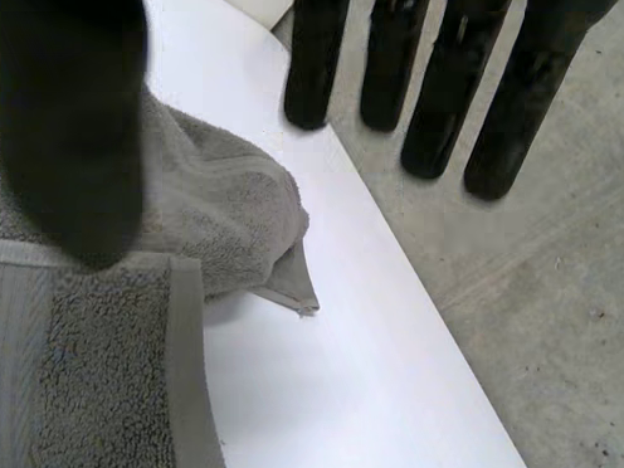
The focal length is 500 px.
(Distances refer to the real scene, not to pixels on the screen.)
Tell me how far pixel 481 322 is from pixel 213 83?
414 millimetres

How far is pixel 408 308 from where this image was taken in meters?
0.560

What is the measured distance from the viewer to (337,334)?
43.3 cm

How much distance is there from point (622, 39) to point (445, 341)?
0.385 m

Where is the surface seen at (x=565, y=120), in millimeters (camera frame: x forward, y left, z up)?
(552, -287, 129)

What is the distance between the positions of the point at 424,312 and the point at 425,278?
6.3cm

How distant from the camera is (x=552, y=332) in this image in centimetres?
53.1

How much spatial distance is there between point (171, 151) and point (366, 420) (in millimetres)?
254

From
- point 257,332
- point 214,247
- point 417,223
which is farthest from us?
point 417,223

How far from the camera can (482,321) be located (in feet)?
1.905

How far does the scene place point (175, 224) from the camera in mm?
269

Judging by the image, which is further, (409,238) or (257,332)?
(409,238)

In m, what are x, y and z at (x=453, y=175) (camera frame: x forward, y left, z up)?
(0.633, -0.182, 0.075)

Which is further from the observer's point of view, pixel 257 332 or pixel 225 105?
pixel 225 105

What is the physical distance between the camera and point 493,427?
1.730 ft

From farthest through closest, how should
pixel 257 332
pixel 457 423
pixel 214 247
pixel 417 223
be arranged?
pixel 417 223 → pixel 457 423 → pixel 257 332 → pixel 214 247

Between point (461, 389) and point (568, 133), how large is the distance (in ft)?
1.010

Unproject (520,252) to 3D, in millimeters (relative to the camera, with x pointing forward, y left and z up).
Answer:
(564, -239, -21)

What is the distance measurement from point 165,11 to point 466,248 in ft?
1.509

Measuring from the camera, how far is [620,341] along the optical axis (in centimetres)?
49.0

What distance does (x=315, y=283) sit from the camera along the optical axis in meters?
0.454

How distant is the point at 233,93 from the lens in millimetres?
582
